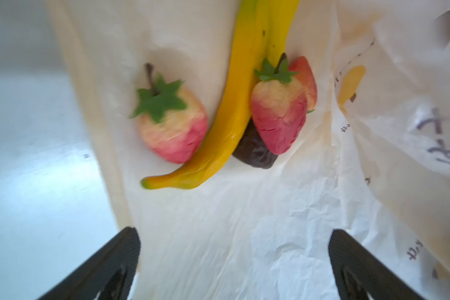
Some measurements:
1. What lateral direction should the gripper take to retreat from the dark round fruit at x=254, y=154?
left
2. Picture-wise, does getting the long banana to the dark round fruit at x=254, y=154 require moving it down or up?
down
